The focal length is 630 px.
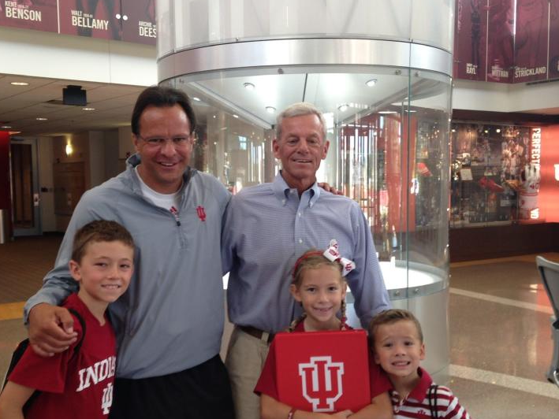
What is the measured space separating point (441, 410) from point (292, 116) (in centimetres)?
98

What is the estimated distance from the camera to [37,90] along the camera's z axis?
29.0ft

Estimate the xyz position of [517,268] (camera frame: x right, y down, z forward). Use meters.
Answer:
(3.89, 0.96, 10.47)

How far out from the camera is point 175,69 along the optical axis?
3467 mm

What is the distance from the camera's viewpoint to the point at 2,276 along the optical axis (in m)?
9.82

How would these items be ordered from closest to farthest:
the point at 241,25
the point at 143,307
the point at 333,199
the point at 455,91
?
the point at 143,307, the point at 333,199, the point at 241,25, the point at 455,91

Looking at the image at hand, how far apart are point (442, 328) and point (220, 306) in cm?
238

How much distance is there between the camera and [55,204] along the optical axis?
58.9ft

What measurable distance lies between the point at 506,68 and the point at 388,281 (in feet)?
31.0

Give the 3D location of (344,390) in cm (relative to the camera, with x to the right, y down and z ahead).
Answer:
(18, 50, 173)

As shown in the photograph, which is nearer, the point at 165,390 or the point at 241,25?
the point at 165,390

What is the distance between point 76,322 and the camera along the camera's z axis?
1.56m

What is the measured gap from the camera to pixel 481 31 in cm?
1161

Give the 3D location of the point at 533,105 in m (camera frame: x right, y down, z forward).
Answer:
(4.72, -1.94, 12.01)

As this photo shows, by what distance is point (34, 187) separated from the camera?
57.5 feet

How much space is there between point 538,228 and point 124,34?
8917 millimetres

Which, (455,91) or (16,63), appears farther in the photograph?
(455,91)

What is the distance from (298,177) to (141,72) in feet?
22.0

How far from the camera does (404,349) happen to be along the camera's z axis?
67.7 inches

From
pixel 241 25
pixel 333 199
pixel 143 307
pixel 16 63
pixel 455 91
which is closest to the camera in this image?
pixel 143 307

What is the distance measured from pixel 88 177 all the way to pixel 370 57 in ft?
46.8

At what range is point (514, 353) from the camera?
208 inches
